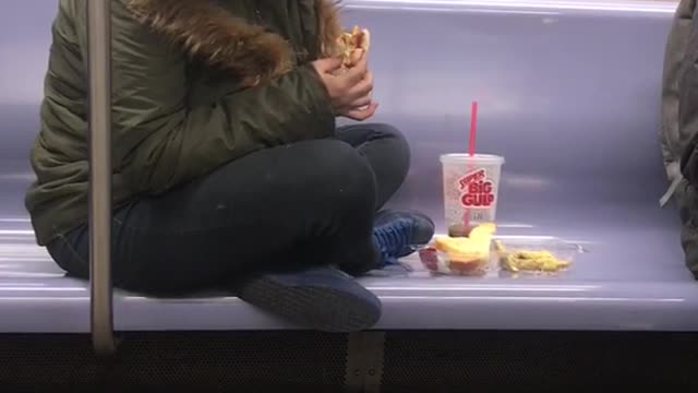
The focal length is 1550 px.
greater camera distance (the big gulp cup @ column 470, row 190, the blue suede sneaker @ column 315, row 299): The big gulp cup
the red drinking straw @ column 471, row 151 distance from viewpoint: 10.1 ft
the spot at column 474, row 321 vs the spot at column 625, row 31 nearer camera: The spot at column 474, row 321
distance camera to the white plastic lid @ column 472, row 158: 9.7 ft
the spot at column 154, row 218 range from camera: 7.9 ft
